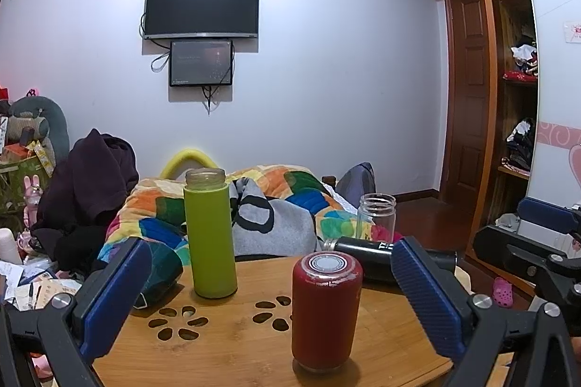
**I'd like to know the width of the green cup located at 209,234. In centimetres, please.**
6.1 centimetres

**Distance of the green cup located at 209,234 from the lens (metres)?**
0.363 metres

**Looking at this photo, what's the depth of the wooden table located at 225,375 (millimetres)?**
231 millimetres

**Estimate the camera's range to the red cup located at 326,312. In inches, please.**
8.2 inches

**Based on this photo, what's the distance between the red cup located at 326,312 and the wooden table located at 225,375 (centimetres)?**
13.5 centimetres

